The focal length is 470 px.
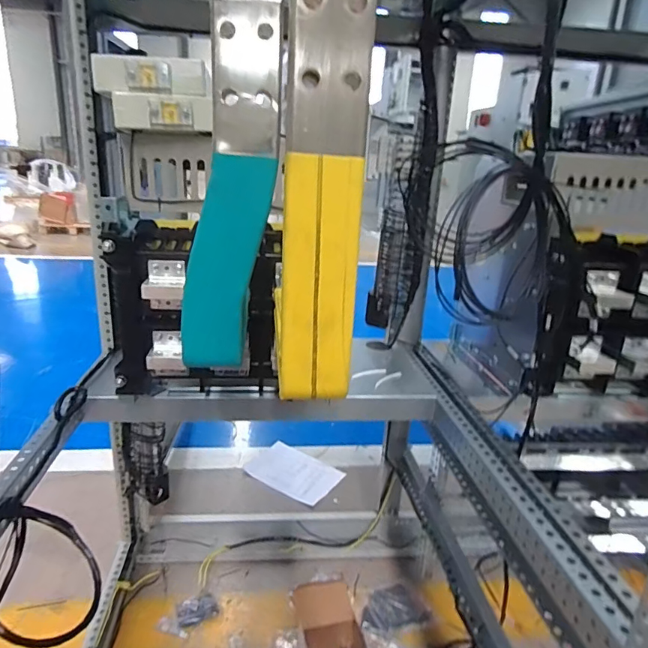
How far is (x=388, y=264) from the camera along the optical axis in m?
1.010

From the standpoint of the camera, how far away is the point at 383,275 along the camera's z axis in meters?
1.017

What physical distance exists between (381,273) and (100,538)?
49.17 inches

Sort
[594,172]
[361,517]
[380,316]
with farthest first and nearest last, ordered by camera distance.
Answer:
[361,517] > [380,316] > [594,172]

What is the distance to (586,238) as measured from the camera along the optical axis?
0.860 m

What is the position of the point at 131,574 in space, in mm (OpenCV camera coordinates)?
(-490, 635, 1181)

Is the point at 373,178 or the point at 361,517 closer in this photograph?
the point at 373,178

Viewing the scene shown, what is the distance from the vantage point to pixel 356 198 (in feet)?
1.198

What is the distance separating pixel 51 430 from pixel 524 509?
673 millimetres

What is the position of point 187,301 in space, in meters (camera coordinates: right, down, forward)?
(-0.133, -0.023, 0.451)

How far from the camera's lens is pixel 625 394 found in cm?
96.7

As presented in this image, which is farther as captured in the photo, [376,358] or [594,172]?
[376,358]

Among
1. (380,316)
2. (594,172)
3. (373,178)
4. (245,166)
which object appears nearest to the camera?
(245,166)

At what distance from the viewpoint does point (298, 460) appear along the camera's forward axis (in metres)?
1.702

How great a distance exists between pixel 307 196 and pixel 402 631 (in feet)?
3.545

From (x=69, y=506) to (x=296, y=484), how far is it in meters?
0.726

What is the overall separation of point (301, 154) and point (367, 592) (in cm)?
118.6

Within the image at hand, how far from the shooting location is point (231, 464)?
164.4 centimetres

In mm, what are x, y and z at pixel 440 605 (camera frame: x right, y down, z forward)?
(273, 665, 1144)

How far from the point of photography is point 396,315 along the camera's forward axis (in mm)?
1076

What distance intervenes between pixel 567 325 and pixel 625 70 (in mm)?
1336

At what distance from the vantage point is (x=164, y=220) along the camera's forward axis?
743 millimetres

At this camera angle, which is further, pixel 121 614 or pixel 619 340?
pixel 121 614
